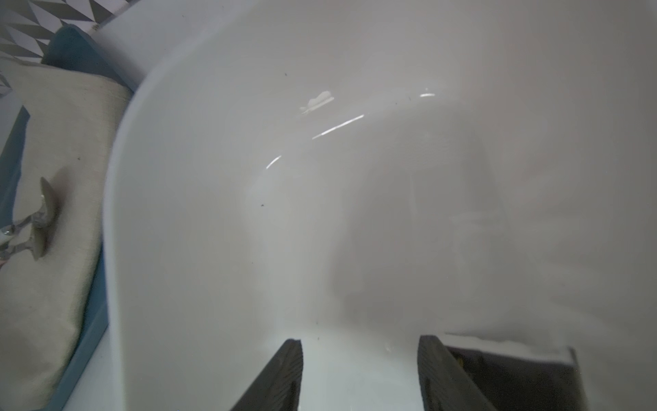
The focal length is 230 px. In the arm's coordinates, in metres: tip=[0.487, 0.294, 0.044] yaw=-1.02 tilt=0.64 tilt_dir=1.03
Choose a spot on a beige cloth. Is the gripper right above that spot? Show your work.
Beige cloth: pixel (74, 103)
Spot straight below the gripper: (363, 324)
Gap right in the image ≈ -0.223 m
Gap up in the image ≈ 0.136 m
Image right, in the arm's axes = (cos(yaw), sin(yaw)) = (cos(-1.02), sin(-1.02)) = (0.523, -0.852)
Image up, in the arm's axes = (-sin(yaw), cos(yaw)) = (0.852, 0.523)
Move = gap right × image right + gap up × image up = -0.223 × (0.523, -0.852) + 0.136 × (0.852, 0.523) = (-0.001, 0.261) m
Goal = tip + move = (0.487, 0.294) + (-0.001, 0.261) = (0.486, 0.555) m
Length of the move = √((-0.001)² + 0.261²) = 0.261 m
Lined up (within 0.02 m)? 0.261 ≥ 0.02, so no
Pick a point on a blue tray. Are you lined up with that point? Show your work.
Blue tray: pixel (74, 53)
Spot straight below the gripper: (363, 324)
Gap right in the image ≈ -0.259 m
Gap up in the image ≈ 0.191 m
Image right, in the arm's axes = (cos(yaw), sin(yaw)) = (cos(-1.02), sin(-1.02)) = (0.523, -0.852)
Image up, in the arm's axes = (-sin(yaw), cos(yaw)) = (0.852, 0.523)
Move = gap right × image right + gap up × image up = -0.259 × (0.523, -0.852) + 0.191 × (0.852, 0.523) = (0.027, 0.321) m
Goal = tip + move = (0.487, 0.294) + (0.027, 0.321) = (0.514, 0.615) m
Length of the move = √(0.027² + 0.321²) = 0.322 m
Lined up (within 0.02 m)? 0.322 ≥ 0.02, so no
